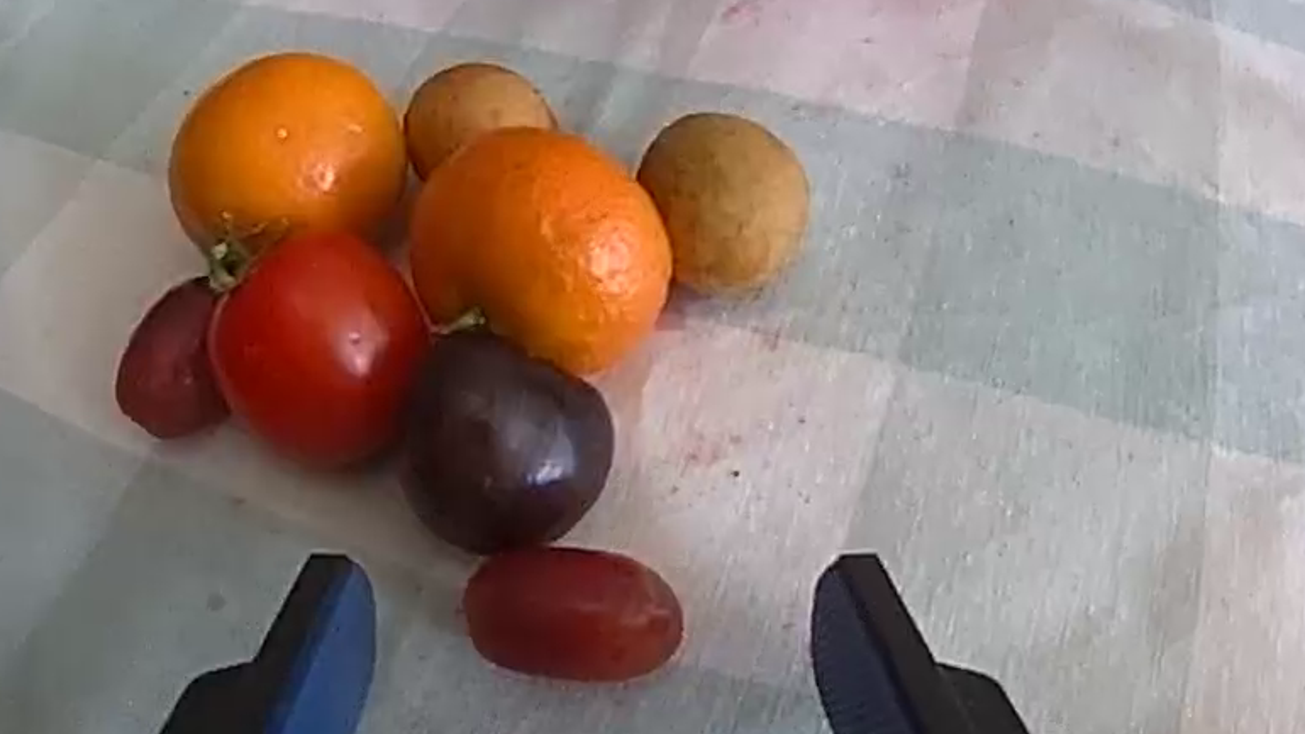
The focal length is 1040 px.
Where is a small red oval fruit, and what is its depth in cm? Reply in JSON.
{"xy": [548, 609], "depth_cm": 12.2}
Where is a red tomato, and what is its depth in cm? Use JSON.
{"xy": [322, 334], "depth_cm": 13.5}
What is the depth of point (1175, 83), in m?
0.182
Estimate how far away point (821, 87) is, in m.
0.191
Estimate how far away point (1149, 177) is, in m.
0.169
